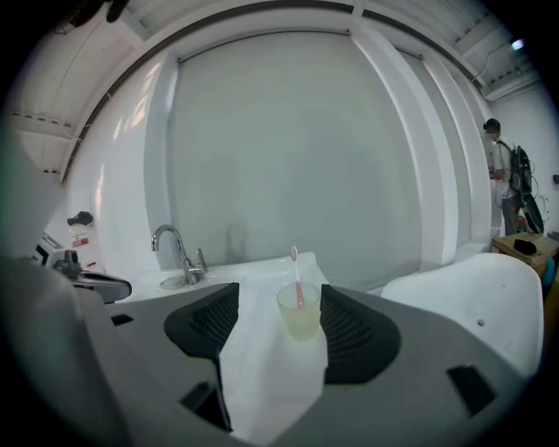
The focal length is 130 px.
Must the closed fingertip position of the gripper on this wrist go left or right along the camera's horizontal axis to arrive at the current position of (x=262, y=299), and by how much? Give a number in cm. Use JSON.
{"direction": "left", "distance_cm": 4.6}

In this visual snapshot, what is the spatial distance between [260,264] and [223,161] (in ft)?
1.781

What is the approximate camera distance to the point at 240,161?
2.040 ft

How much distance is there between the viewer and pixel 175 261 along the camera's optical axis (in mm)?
641

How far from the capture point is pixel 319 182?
0.619 metres

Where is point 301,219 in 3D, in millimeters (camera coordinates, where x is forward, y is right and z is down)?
(635, 105, -7)

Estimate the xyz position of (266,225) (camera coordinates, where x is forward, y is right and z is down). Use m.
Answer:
(0.642, -0.065, 0.023)

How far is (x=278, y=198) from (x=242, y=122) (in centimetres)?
47.0

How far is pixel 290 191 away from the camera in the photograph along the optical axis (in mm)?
627

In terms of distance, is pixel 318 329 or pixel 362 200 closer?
pixel 318 329

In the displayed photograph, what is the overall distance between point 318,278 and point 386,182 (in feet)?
2.163

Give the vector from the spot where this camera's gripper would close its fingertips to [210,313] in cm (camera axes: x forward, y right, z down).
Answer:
(-5.5, -2.6, -0.8)

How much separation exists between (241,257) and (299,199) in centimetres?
41.5

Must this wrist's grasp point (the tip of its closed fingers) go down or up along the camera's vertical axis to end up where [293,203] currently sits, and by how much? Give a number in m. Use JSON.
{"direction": "up", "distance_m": 0.136}

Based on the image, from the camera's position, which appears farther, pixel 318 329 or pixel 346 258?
pixel 346 258

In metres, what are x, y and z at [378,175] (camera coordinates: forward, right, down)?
(0.606, 0.543, -0.254)

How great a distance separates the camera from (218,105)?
596mm

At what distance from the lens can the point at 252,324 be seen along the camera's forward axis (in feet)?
0.863

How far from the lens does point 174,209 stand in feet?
2.144

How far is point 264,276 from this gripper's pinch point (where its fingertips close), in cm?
42.1

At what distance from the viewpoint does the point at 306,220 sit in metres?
0.635

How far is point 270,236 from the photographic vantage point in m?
0.645

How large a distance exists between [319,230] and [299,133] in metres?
0.509

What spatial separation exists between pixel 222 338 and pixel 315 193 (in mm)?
636
